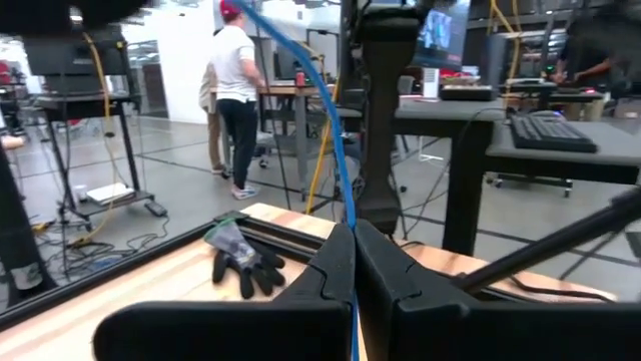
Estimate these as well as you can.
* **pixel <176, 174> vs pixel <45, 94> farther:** pixel <176, 174>
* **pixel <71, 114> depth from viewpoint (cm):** 229
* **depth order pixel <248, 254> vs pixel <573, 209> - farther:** pixel <573, 209>
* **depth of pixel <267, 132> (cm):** 364
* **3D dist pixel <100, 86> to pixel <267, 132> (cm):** 165
